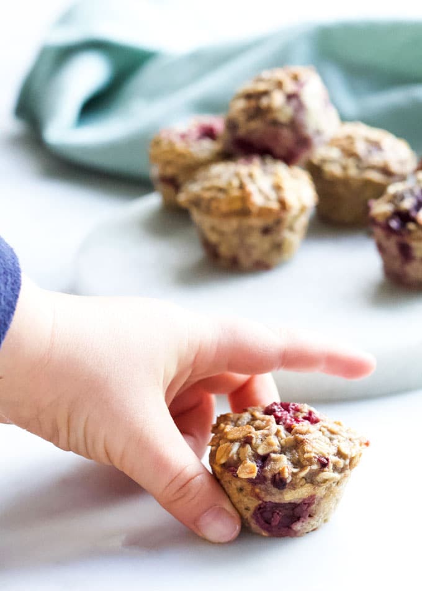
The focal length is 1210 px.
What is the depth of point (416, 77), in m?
0.608
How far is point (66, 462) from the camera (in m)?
0.385
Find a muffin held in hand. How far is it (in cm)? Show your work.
Position in the image: (283, 465)
Edges: (210, 454), (349, 475)
Span in the image = sqrt((349 - 210)^2 + (475 - 454)^2) = 141 px
Actual span ≈ 4.0 cm
Depth = focal length * actual span / span in the image = 1210 * 4.0 / 141 = 34.3 cm
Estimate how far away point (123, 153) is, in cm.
64.2
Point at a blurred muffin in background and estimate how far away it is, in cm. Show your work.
Position in the image: (249, 210)
Edges: (180, 204), (310, 212)
Span in the image = sqrt((310 - 180)^2 + (212 - 204)^2) = 130 px
Actual span ≈ 5.3 cm
Depth = focal length * actual span / span in the image = 1210 * 5.3 / 130 = 49.3 cm
